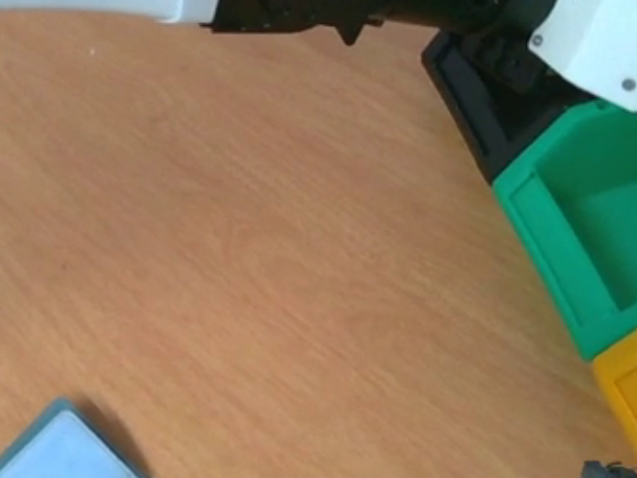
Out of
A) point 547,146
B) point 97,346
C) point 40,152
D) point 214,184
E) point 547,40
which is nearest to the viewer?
point 547,40

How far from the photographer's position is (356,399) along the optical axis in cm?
42.3

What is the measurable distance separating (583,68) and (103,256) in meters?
0.314

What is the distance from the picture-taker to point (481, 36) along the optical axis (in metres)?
0.439

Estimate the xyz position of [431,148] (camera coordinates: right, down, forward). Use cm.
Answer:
(7.5, -6.1, 51.7)

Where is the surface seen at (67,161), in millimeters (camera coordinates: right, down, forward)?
(-192, -59, 550)

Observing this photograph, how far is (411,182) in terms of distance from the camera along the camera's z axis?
0.503 meters

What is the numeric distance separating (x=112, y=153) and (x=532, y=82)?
30.1cm

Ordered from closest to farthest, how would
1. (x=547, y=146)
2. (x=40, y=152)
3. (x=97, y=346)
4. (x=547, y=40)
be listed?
(x=547, y=40), (x=547, y=146), (x=97, y=346), (x=40, y=152)

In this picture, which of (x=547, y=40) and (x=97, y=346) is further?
(x=97, y=346)

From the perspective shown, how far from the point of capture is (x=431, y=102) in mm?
540

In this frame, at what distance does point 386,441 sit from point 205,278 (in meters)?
0.155

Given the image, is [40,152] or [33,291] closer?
[33,291]

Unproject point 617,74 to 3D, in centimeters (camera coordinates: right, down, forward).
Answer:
(14.2, -7.9, 37.7)

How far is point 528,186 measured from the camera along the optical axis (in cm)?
43.8

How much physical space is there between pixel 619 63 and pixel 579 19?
0.095ft

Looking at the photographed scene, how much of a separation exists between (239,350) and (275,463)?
73mm

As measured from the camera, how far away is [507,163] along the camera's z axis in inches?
17.72

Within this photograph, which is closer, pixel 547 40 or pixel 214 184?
pixel 547 40

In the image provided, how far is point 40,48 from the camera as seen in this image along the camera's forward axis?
2.066ft

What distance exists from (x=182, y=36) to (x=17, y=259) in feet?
0.773

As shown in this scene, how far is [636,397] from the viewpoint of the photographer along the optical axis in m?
0.369

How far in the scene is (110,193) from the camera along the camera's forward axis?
52.6 centimetres
